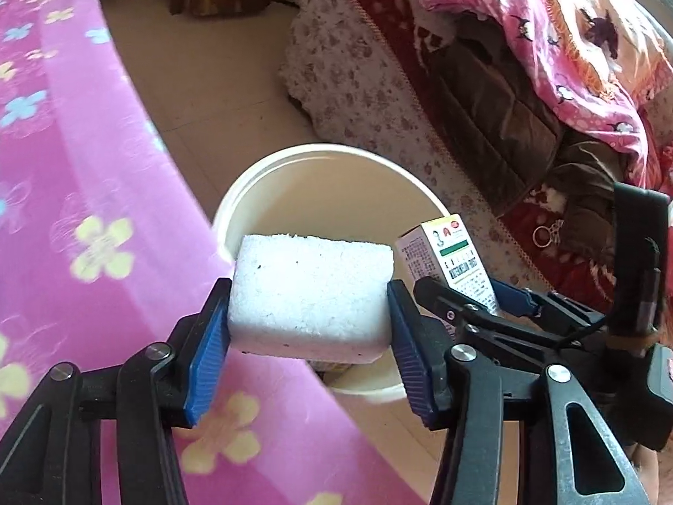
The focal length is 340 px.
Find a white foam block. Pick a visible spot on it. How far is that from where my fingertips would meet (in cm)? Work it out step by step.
Where the fingertips would meet: pixel (308, 295), depth ~ 13.1 cm
White foam block: pixel (306, 298), depth ~ 10.7 cm
Ahead = object depth - fingertip depth = 10.7 - 13.1 = -2.4 cm
Right of the fingertips ~ -0.1 cm
Down from the fingertips ~ -0.5 cm
Straight-line distance = sqrt(ahead**2 + right**2 + down**2) = sqrt((-2.4)**2 + (-0.1)**2 + (-0.5)**2) = 2.5 cm
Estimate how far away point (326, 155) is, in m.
0.369
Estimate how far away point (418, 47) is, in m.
0.541
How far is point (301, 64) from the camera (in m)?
0.849
